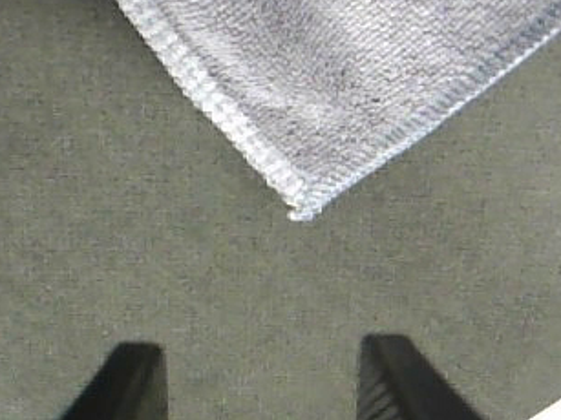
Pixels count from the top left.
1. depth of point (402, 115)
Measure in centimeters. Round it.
20 centimeters.
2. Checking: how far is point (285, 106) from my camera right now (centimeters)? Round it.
20 centimeters.
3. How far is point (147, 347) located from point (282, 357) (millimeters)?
131 millimeters.
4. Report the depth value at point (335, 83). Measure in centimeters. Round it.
19 centimeters.
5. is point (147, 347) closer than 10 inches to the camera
Yes.
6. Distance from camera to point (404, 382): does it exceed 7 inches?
No.
